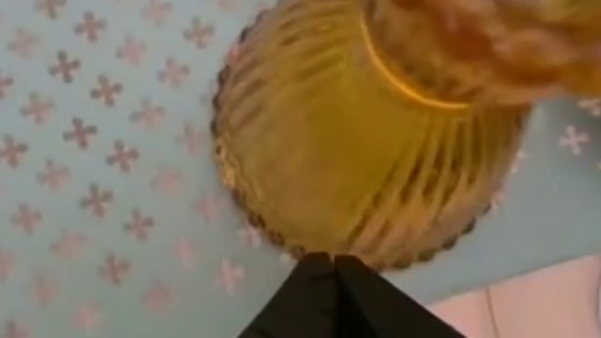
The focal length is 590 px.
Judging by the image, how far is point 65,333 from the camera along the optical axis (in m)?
0.123

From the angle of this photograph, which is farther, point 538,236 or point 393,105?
point 538,236

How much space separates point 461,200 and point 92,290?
0.079 m

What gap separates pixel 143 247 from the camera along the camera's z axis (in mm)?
128

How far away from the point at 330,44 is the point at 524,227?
6.9 centimetres

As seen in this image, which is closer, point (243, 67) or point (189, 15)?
point (243, 67)

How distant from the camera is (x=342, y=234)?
0.115 metres

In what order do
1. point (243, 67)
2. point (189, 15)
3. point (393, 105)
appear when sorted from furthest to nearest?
point (189, 15)
point (243, 67)
point (393, 105)

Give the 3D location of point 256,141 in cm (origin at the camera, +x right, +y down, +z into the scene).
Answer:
(-0.9, -0.5, 11.3)

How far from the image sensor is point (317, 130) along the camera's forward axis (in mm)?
101

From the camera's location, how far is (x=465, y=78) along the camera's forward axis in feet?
0.206

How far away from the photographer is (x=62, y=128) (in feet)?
0.420

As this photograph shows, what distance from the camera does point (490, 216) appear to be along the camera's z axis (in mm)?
132

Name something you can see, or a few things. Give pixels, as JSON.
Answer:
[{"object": "amber glass holder", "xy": [376, 132]}]

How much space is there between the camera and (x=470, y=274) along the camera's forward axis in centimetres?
13.1

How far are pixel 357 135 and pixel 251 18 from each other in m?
0.054

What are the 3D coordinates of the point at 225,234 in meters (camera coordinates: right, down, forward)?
(-0.017, 0.015, 0.131)

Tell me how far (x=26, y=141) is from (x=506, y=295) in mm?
233
